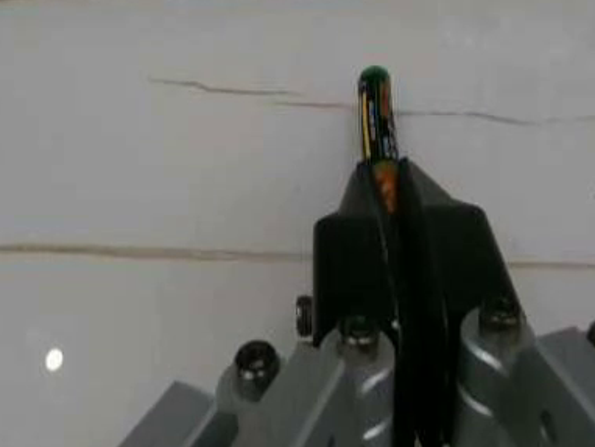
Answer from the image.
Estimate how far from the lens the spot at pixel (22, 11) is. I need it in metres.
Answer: 0.171 m
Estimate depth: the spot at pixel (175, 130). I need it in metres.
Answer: 0.141 m
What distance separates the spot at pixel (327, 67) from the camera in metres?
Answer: 0.144 m
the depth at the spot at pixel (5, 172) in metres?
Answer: 0.141 m
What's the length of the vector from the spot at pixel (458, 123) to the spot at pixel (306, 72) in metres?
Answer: 0.044 m
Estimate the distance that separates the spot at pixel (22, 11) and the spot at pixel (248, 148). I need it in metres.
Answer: 0.093 m
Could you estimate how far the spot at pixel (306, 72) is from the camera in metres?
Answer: 0.144 m
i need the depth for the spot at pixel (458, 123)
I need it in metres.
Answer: 0.130 m
